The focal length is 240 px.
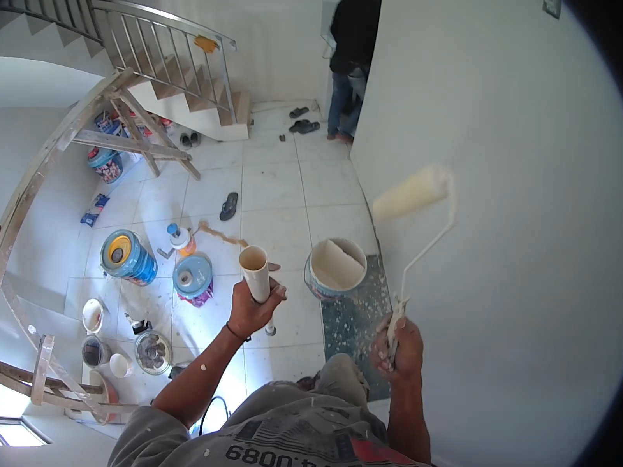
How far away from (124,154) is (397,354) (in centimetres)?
312.8

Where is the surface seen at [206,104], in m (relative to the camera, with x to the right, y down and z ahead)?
(-0.898, -1.163, 1.757)

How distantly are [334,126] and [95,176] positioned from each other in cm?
262.0

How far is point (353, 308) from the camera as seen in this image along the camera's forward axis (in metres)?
1.521

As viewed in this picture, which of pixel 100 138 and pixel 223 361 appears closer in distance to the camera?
pixel 223 361

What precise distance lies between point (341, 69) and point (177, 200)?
5.688 ft

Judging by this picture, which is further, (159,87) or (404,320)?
(159,87)

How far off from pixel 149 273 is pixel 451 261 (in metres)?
1.866

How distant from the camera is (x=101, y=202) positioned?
1.734 m

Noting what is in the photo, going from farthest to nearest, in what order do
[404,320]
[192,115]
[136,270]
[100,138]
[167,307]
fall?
[192,115] > [167,307] > [136,270] > [100,138] > [404,320]

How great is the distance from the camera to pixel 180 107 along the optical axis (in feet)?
5.925

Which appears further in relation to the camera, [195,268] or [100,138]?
[195,268]

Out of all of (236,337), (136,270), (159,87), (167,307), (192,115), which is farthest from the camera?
(192,115)

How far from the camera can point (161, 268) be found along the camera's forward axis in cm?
153.3

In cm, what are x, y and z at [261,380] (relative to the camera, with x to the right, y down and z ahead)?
(-28.6, 90.1, 124.7)

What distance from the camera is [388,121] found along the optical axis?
1.330 metres

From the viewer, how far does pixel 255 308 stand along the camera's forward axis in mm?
377

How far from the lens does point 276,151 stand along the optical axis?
85.24 inches

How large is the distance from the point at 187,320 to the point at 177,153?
3.912 ft

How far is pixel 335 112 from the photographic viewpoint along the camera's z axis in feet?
6.883

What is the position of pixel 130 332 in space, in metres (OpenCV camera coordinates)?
(-1.264, 0.704, 1.229)

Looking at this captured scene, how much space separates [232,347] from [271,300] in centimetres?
12.0

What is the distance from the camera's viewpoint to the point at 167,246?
160.0 cm
